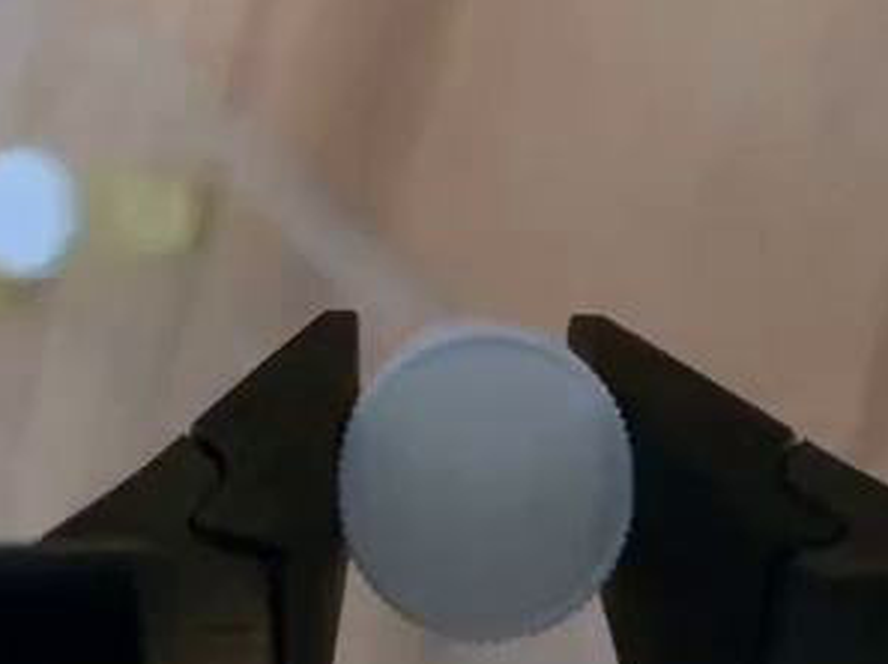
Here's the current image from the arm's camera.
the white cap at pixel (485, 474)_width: 2 cm
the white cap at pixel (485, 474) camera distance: 7 cm
